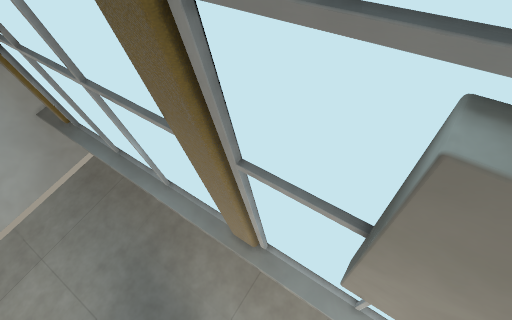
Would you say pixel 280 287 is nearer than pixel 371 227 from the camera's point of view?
No

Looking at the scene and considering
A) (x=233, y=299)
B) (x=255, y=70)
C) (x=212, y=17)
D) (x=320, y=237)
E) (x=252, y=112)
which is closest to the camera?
(x=212, y=17)

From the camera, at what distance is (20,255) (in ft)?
9.990

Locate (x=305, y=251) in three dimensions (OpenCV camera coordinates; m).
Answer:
(0.275, 0.509, 1.522)

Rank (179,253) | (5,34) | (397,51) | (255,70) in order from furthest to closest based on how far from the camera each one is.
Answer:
(179,253), (5,34), (255,70), (397,51)

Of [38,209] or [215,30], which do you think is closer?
[215,30]

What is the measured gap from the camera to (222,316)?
8.108 ft

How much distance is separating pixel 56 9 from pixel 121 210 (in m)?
2.625

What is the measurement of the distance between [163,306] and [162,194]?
3.754 ft

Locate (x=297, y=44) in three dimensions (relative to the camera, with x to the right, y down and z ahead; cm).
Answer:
(7.5, -20.8, 49.2)

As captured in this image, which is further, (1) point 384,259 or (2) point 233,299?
(2) point 233,299

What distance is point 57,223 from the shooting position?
3.211m

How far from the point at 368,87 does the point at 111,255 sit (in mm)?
3204

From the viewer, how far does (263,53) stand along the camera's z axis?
21.97 inches

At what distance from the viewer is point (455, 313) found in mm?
627

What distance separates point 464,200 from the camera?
0.347 meters

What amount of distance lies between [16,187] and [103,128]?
6.084 ft

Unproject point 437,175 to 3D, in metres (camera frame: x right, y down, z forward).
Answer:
(0.227, 0.019, 0.342)

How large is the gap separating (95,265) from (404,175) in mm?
3227

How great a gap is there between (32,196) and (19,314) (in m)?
1.337

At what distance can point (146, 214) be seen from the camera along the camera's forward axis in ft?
10.276

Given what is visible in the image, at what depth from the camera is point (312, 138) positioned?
26.83 inches

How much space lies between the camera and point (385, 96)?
0.468 m
